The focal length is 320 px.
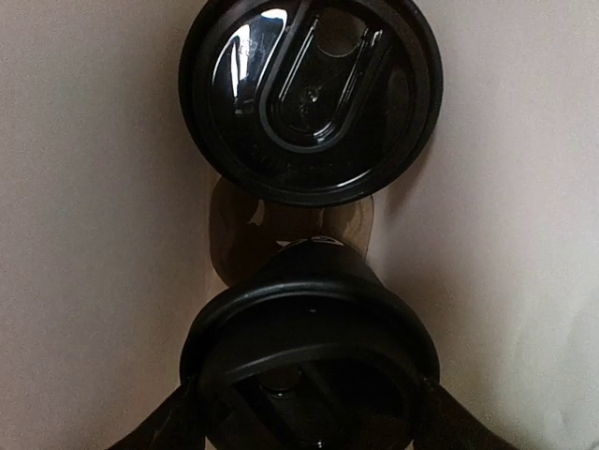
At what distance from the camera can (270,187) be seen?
0.14 metres

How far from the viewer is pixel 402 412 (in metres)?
0.09

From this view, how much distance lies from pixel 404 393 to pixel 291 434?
0.04 m

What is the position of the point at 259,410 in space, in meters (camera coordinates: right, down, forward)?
(-0.014, 0.054, 0.085)

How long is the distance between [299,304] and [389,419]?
4.8 cm

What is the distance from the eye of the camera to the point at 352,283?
93 mm

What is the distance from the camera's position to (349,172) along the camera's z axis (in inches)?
5.51

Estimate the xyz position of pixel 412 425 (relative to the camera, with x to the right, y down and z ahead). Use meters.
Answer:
(0.035, 0.063, 0.085)

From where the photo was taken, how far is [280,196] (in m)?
0.14

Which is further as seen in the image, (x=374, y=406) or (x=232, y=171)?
(x=232, y=171)

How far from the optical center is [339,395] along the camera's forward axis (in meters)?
0.09

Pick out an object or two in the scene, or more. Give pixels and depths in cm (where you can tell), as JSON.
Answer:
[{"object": "brown paper bag", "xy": [84, 234]}, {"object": "black lid", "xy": [308, 329], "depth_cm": 8.2}]

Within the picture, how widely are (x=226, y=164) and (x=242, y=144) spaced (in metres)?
0.01

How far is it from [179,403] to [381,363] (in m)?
0.06

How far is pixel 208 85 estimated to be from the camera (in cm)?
12.0

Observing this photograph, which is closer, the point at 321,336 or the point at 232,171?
the point at 321,336

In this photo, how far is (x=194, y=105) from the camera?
4.87 inches
